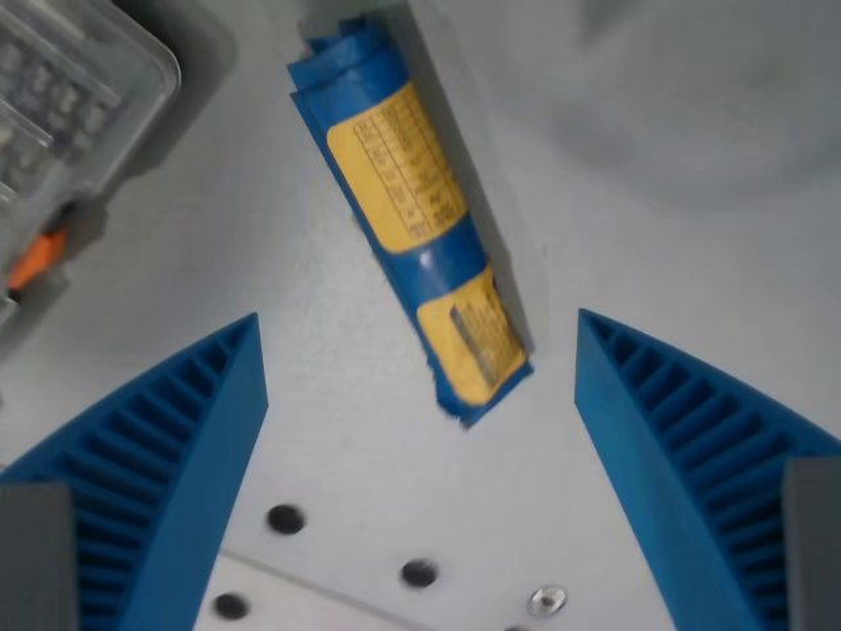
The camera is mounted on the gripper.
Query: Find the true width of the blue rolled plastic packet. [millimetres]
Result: Around 37 millimeters.
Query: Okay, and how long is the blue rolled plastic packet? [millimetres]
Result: Around 146 millimeters.
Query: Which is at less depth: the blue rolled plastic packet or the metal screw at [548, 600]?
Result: The blue rolled plastic packet.
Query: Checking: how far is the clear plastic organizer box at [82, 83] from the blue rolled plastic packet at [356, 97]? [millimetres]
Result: Around 90 millimeters.
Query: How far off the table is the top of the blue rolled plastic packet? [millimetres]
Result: Around 29 millimeters.
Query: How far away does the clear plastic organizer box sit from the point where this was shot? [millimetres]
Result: Around 261 millimeters.
